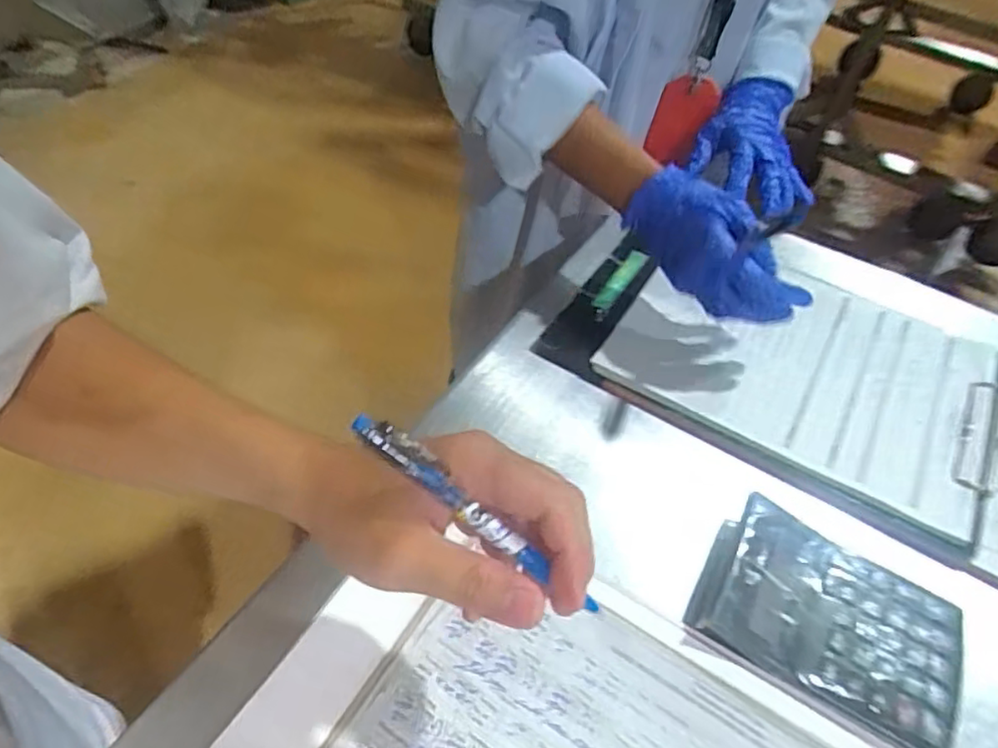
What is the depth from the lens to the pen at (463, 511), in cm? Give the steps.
Opposite edges: (358, 414), (550, 576)
Physical size parallel to the image plane ≈ 10.4 cm
Size in pixels = √((550 - 358)² + (576 - 414)²) = 251 px
Focal length ≈ 640 px
Distance = focal length · physical size / size in pixels = 640 · 10.4 / 251 = 26.5 cm
